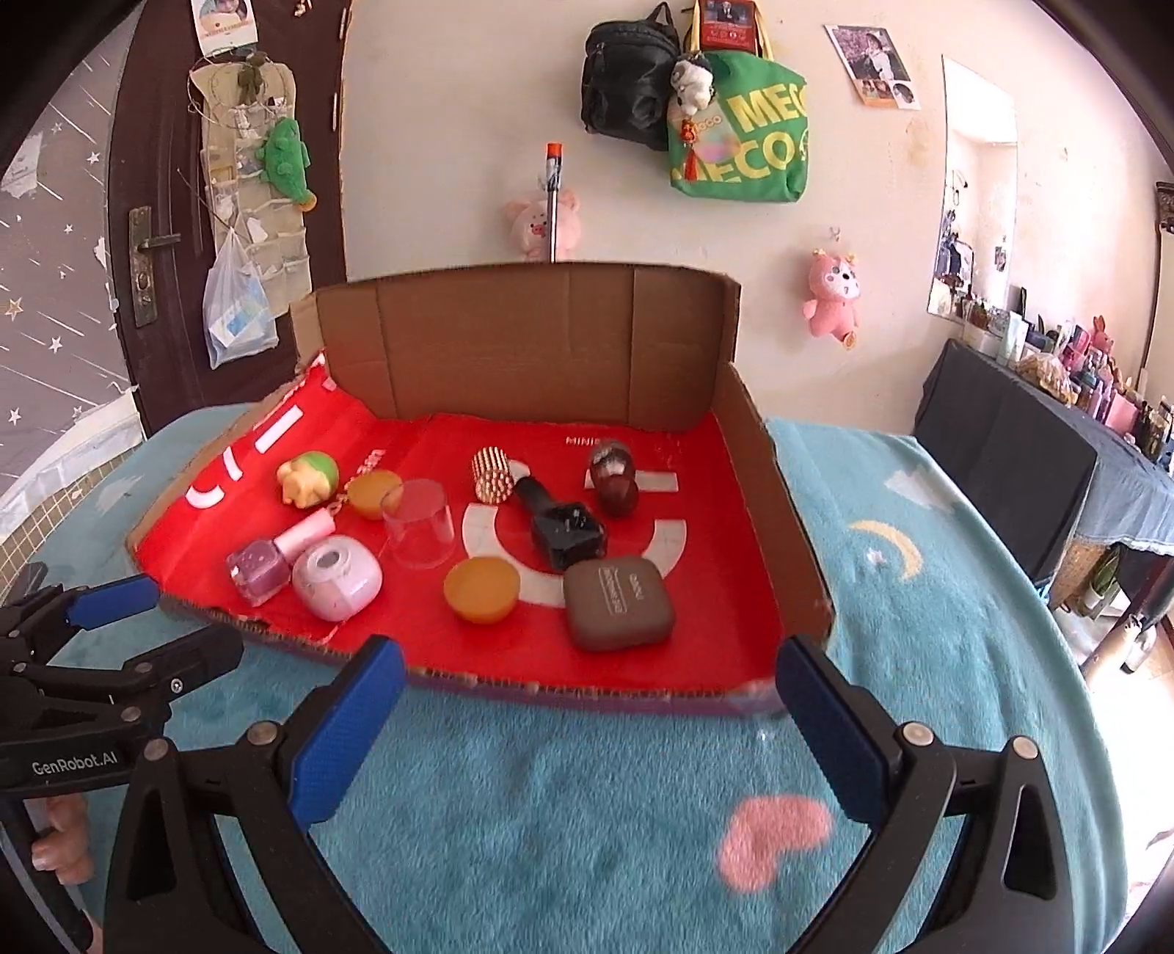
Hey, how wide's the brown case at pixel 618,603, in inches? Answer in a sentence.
The true width of the brown case at pixel 618,603 is 1.9 inches.

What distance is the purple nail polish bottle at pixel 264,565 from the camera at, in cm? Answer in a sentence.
The purple nail polish bottle at pixel 264,565 sits 20.7 centimetres from the camera.

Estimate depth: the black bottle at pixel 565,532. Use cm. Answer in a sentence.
From the viewpoint of this photo, the black bottle at pixel 565,532 is 23.8 centimetres away.

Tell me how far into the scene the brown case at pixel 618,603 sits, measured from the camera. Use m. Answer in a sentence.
From the lens, the brown case at pixel 618,603 is about 0.201 metres away.

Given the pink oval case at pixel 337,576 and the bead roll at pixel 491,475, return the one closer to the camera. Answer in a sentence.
Of the pink oval case at pixel 337,576 and the bead roll at pixel 491,475, the lower depth value goes to the pink oval case.

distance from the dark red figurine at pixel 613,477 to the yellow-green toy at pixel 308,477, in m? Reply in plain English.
Straight-line distance, the dark red figurine at pixel 613,477 to the yellow-green toy at pixel 308,477: 0.206 metres.

